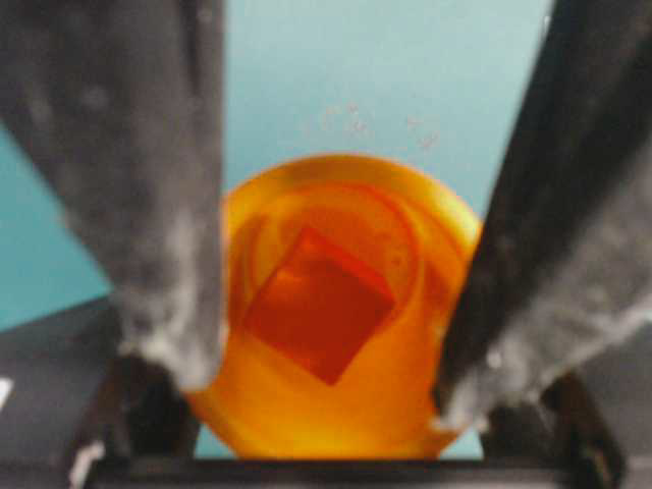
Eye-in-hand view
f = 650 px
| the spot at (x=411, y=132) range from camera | 26.2cm |
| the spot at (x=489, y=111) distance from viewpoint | 26.3cm |
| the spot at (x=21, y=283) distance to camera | 25.3cm |
